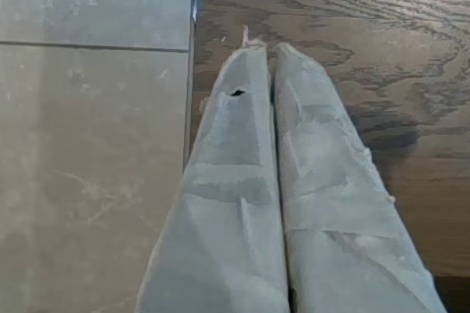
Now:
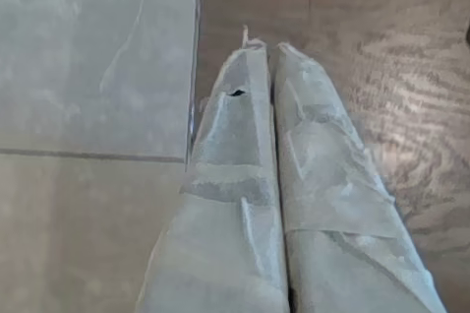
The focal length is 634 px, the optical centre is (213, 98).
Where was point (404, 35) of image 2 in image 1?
out of view
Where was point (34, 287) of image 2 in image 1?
[26, 192]
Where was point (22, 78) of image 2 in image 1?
out of view
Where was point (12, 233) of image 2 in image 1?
out of view
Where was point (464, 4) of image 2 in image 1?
out of view
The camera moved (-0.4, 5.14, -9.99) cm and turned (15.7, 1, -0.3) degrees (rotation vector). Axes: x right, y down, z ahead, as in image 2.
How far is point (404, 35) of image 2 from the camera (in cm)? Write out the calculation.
Same point in image 1: out of view, so can't triangulate
Estimated depth ≈ 72.7 cm
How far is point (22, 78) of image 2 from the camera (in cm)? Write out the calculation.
Same point in image 1: out of view, so can't triangulate
Estimated depth ≈ 71.7 cm
